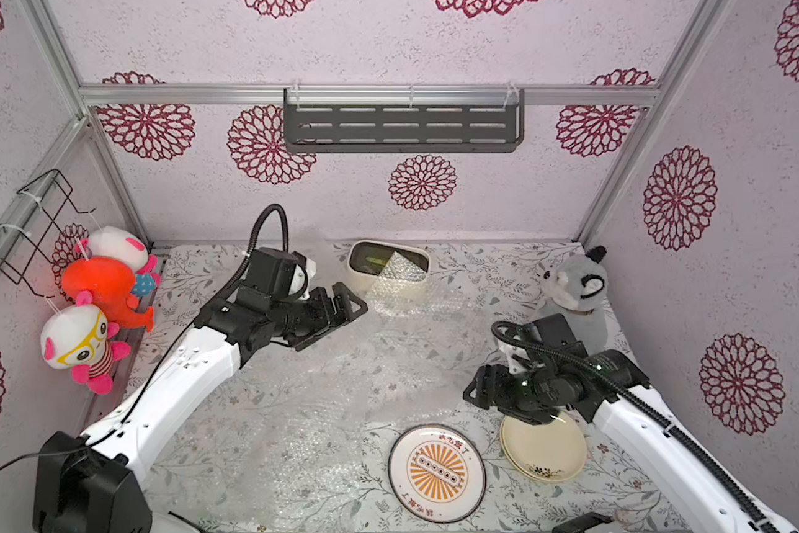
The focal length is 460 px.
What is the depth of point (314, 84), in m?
0.940
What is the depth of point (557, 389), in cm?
57.2
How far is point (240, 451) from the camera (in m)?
0.884
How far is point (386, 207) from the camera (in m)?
1.213
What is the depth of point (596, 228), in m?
1.220
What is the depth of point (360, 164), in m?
1.110
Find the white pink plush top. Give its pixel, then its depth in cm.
(110, 241), 95.9 cm
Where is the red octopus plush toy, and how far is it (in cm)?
(87, 274), 90.8 cm
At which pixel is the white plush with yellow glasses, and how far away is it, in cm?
(77, 337), 80.1 cm
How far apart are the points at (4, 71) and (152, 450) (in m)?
0.707
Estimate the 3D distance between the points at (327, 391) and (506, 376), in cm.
37.9
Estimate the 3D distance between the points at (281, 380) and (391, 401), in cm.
23.4
